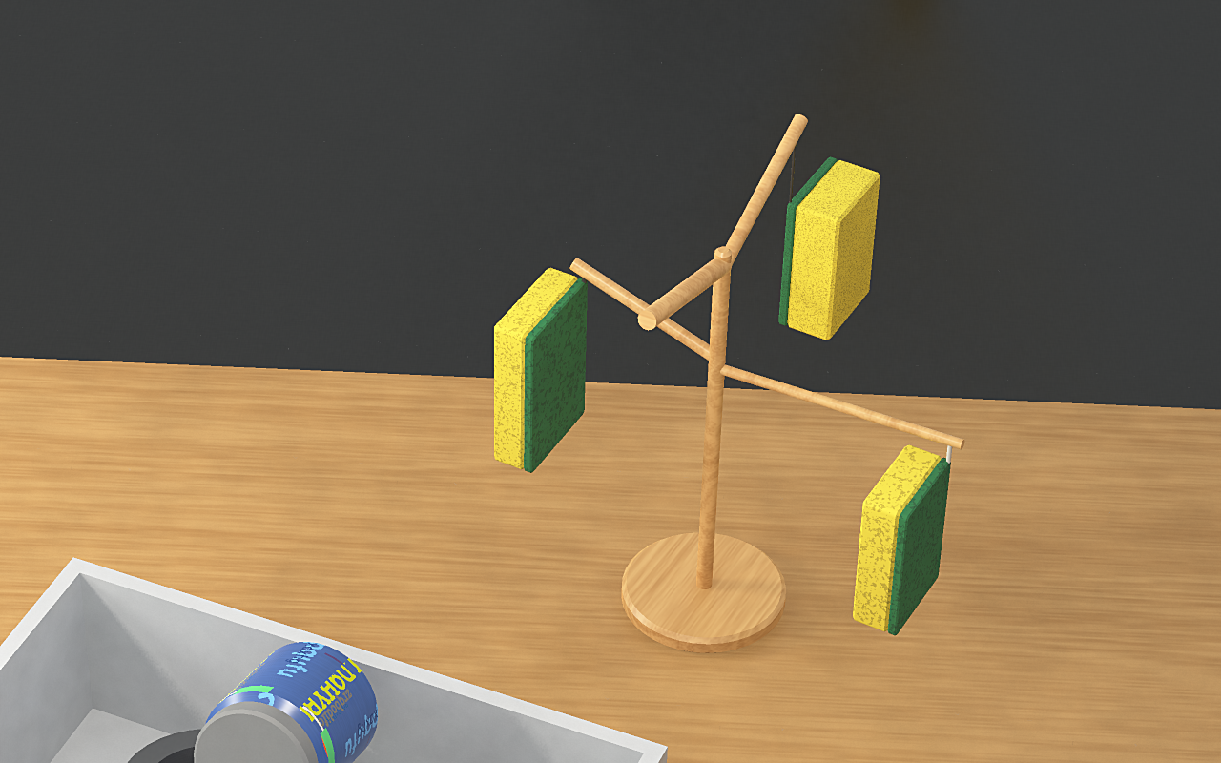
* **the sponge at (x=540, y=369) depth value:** 2.21 m.
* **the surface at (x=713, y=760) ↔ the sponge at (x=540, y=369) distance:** 0.27 m.
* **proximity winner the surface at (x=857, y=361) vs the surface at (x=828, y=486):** The surface at (x=828, y=486).
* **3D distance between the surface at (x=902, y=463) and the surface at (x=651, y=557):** 0.25 m.
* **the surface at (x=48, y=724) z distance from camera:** 2.18 m.
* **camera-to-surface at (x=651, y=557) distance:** 2.35 m.
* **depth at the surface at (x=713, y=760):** 2.22 m.
